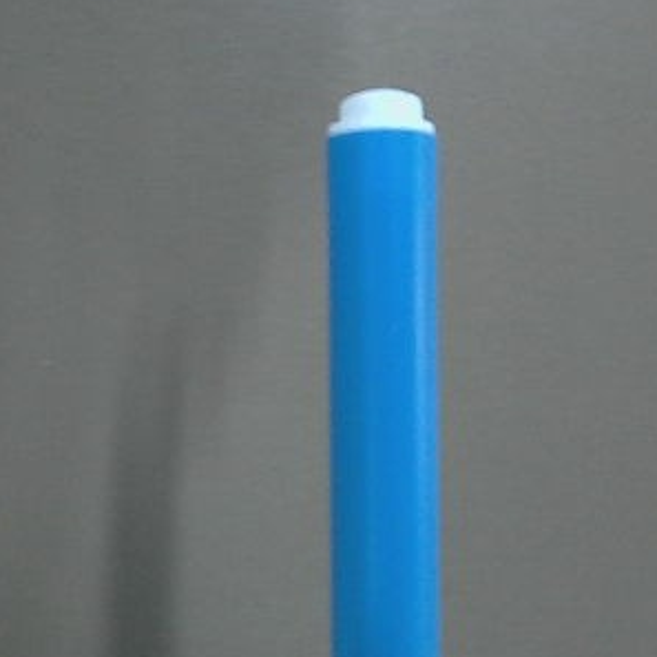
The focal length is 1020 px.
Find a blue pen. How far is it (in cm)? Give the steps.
Pixel: (379, 138)
Edges: (333, 434), (437, 433)
Size in the image = sqrt((437 - 333)^2 + (434 - 433)^2) = 104 px
True size: about 1.4 cm
Depth = focal length * true size / size in the image = 1020 * 1.4 / 104 = 13.7 cm
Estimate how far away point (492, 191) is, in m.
0.267
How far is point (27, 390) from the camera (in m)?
0.252
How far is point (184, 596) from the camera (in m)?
0.255
